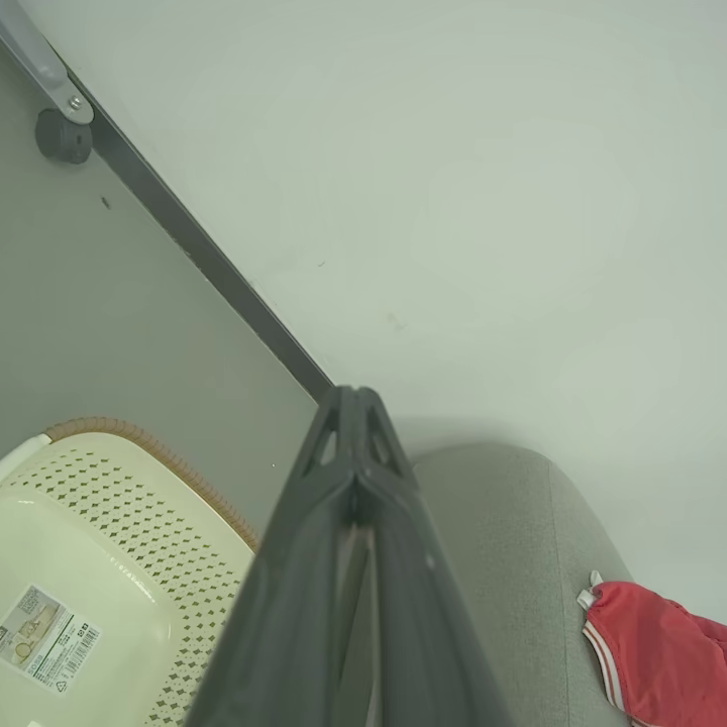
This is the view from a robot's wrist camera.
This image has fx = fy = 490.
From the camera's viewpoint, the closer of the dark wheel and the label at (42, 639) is the label.
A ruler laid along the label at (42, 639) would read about 0.083 metres.
